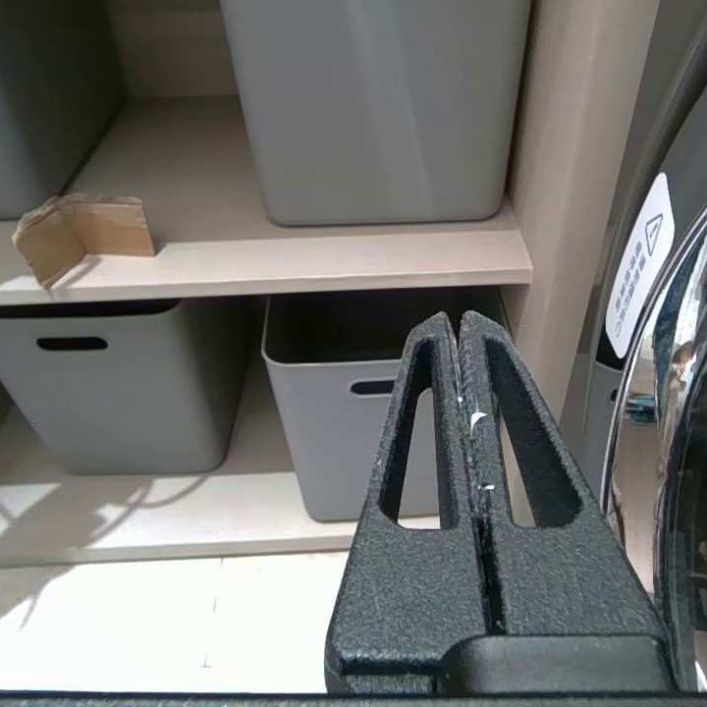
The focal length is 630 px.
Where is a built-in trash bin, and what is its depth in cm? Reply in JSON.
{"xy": [120, 371], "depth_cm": 72.0}
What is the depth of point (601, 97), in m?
0.388
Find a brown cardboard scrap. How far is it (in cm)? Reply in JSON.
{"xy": [81, 224], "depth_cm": 54.6}
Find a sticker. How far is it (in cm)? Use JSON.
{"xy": [652, 234], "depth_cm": 29.1}
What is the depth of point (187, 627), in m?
0.753
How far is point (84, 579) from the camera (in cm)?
79.0
